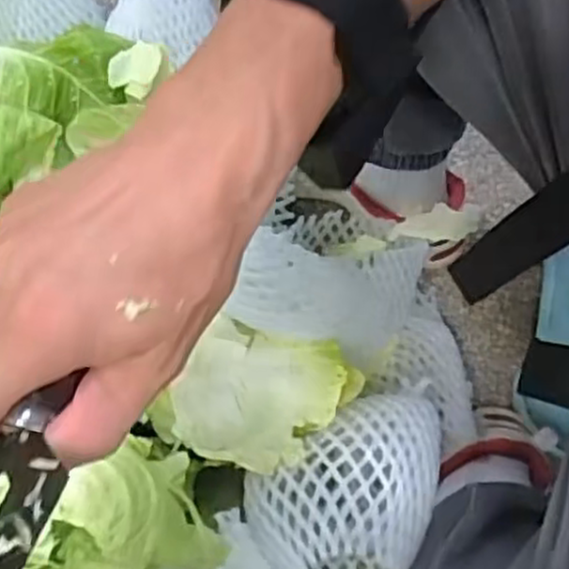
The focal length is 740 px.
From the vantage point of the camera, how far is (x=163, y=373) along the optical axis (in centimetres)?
25.3

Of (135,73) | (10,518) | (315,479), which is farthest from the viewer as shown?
(135,73)

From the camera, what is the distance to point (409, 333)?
66.4cm

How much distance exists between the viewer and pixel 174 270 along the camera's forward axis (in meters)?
0.244

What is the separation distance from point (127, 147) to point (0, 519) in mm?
127

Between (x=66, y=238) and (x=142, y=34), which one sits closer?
(x=66, y=238)

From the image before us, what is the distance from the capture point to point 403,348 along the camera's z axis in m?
0.662

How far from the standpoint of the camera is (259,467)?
54.4 centimetres

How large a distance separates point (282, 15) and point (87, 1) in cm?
47.5

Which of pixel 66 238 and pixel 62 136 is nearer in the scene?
pixel 66 238

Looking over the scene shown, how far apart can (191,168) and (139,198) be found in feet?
0.066

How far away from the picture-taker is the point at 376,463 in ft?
1.708

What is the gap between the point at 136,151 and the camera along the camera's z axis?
254mm

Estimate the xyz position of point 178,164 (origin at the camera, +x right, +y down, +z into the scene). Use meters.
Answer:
(-0.036, -0.041, 0.247)

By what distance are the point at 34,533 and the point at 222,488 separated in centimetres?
41.1

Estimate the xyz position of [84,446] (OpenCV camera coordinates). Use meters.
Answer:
(-0.066, 0.053, 0.245)

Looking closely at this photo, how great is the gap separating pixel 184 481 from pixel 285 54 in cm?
36.6

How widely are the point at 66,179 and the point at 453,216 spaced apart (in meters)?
0.449

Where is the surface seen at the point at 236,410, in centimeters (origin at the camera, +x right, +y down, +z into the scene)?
(-3.8, 9.6, 57.8)

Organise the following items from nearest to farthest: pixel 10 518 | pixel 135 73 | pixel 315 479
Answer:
pixel 10 518 → pixel 315 479 → pixel 135 73

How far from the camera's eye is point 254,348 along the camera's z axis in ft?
1.902

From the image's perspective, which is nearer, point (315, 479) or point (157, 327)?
point (157, 327)

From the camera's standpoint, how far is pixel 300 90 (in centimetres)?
25.9
